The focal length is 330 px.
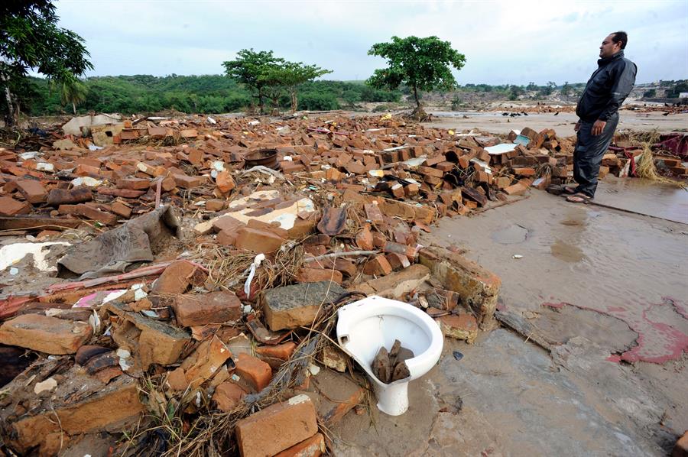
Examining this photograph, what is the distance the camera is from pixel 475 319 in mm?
2734

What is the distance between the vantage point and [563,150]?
7.65 m

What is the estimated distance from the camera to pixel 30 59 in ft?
26.8

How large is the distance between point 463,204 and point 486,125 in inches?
421

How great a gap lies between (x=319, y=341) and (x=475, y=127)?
13584 mm

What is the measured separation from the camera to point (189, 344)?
6.64 ft

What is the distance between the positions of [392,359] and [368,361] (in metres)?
0.17

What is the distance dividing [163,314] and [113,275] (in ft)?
2.41

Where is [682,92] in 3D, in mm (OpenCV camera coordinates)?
(31647, -12695, 30984)

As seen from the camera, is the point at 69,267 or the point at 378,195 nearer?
the point at 69,267

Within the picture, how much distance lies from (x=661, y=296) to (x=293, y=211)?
358 cm

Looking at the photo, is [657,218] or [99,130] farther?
[99,130]

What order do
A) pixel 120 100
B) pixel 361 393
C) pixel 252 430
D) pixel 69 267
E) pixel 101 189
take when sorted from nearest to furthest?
pixel 252 430 < pixel 361 393 < pixel 69 267 < pixel 101 189 < pixel 120 100

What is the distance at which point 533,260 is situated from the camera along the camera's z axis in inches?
146

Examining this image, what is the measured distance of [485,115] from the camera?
2114cm

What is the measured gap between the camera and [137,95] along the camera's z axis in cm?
3750

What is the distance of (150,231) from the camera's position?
3.08 meters

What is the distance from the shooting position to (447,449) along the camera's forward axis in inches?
69.8

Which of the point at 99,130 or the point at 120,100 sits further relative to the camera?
the point at 120,100

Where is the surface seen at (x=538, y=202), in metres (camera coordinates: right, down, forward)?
(3.32, -0.45, 5.65)

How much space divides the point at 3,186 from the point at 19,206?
3.09ft

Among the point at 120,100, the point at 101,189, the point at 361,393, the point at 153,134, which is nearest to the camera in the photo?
the point at 361,393

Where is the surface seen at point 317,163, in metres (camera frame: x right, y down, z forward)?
(-0.47, -1.16, 5.95)
